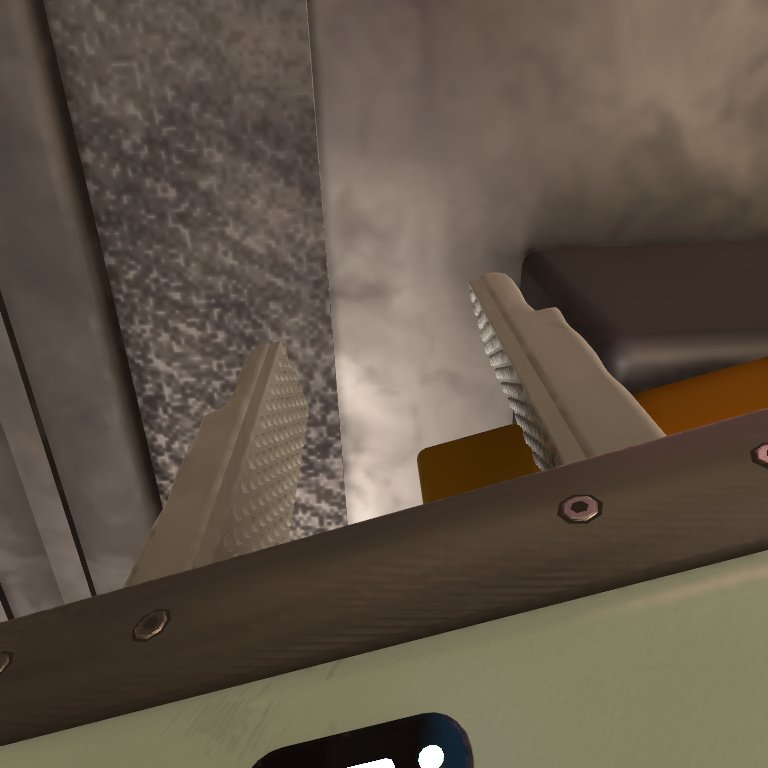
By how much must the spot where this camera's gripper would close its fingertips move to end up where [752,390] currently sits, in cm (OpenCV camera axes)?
(10.4, 1.3, -0.8)

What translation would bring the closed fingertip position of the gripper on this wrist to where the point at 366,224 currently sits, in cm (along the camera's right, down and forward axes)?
(-0.8, -6.2, 10.2)

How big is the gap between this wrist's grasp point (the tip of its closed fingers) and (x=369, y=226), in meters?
0.120

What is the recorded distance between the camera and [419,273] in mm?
298

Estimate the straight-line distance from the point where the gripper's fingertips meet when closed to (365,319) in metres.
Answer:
0.124

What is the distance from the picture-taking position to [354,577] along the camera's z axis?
0.069 metres

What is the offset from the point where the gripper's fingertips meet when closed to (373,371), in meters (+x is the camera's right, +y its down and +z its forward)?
(-0.006, 0.005, 0.135)

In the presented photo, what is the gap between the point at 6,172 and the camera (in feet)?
0.831

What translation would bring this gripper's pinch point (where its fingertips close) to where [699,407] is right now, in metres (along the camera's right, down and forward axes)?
(0.089, 0.018, -0.007)

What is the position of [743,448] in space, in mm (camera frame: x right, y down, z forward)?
(39, 7, 68)

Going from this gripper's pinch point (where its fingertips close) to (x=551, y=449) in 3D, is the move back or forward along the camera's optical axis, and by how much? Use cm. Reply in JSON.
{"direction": "back", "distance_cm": 8.3}

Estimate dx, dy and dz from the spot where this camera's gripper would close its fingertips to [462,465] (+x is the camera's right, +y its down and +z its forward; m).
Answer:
(0.023, 0.035, 0.003)

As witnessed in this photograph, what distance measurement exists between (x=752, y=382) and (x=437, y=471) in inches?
3.72

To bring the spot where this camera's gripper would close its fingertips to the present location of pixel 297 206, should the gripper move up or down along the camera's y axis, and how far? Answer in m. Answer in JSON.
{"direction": "up", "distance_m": 0.067}

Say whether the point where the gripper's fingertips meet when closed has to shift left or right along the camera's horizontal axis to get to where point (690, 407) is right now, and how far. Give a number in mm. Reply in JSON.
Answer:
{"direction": "right", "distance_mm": 87}

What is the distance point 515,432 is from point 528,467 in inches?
0.76

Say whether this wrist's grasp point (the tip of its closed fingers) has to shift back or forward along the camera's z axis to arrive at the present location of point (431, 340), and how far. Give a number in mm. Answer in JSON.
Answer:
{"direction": "forward", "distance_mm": 128}

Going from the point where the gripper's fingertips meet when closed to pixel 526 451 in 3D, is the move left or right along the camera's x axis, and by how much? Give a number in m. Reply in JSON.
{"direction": "right", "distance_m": 0.042}

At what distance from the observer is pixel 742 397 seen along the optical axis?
17.6cm
